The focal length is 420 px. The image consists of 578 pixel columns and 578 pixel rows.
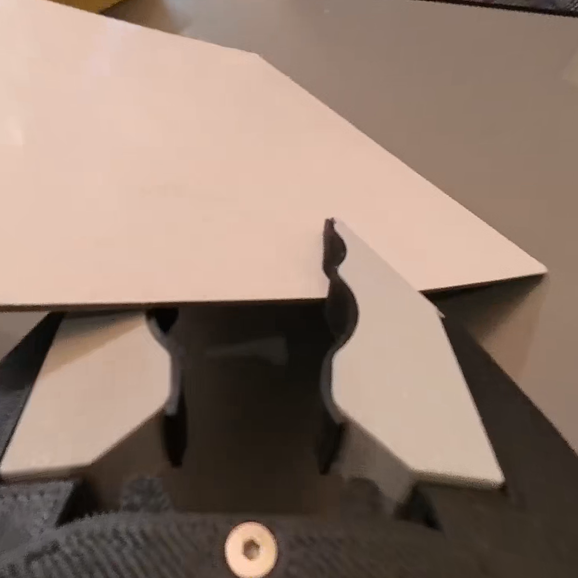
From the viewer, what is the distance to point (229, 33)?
40.3cm

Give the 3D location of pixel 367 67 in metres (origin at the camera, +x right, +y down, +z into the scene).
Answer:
(0.059, -0.170, 0.316)

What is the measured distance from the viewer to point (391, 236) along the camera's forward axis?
17.2 cm

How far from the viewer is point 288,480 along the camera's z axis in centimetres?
17.1

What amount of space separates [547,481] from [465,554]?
0.069 feet

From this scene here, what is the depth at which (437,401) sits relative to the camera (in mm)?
77

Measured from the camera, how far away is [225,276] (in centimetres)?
11.3

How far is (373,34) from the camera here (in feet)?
1.12

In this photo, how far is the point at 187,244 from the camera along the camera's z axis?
11.5 cm

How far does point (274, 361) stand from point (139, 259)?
0.11 m

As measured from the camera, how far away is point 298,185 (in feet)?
0.56

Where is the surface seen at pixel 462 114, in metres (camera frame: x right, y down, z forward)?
(0.106, -0.110, 0.265)

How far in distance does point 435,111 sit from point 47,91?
22.8 centimetres

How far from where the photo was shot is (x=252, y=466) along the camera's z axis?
176 mm

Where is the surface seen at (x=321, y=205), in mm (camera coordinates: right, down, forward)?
(12, -34, 166)
